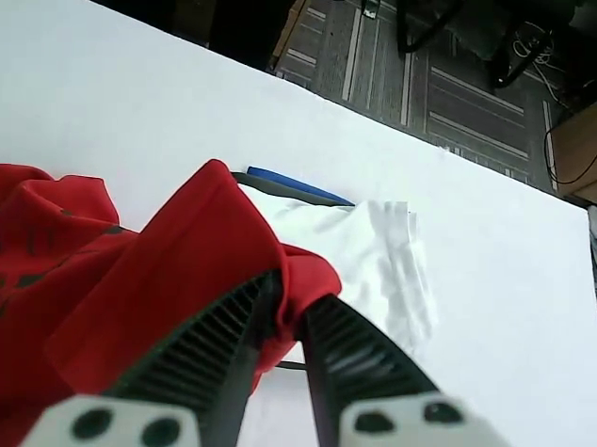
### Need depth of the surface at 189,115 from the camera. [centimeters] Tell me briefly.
About 39.7 centimeters from the camera.

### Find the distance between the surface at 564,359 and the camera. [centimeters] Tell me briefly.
Estimated at 44.2 centimeters.

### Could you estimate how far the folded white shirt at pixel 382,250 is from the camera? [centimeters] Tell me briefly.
Around 35.3 centimeters.

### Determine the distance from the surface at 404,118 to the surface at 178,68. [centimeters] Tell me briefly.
Approximately 125.3 centimeters.

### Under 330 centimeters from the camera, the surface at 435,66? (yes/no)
Yes.

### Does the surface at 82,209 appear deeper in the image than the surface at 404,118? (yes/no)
No.

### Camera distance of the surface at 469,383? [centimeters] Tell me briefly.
Maybe 39.2 centimeters.

